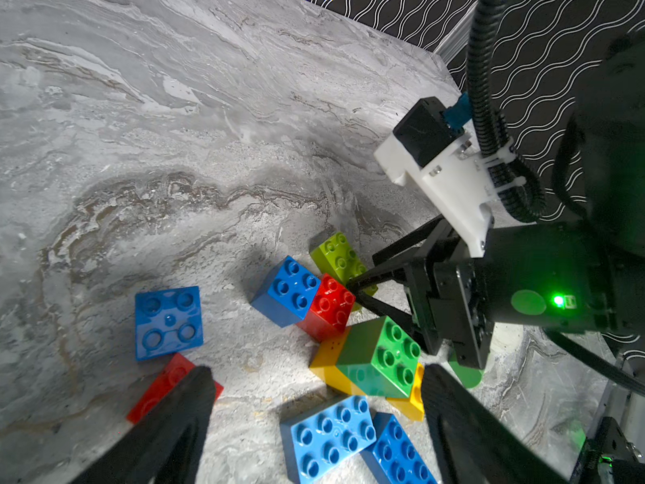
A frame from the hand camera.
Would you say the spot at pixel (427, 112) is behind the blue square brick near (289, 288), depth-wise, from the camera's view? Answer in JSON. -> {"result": false}
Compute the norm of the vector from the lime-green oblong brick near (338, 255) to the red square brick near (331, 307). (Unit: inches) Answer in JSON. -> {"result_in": 2.2}
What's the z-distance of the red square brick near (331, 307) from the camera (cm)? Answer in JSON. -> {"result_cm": 20.2}
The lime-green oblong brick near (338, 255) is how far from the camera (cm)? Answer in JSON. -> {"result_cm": 24.7}
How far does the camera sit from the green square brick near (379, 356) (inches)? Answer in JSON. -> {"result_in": 6.4}
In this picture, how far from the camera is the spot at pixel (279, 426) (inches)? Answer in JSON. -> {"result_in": 7.6}
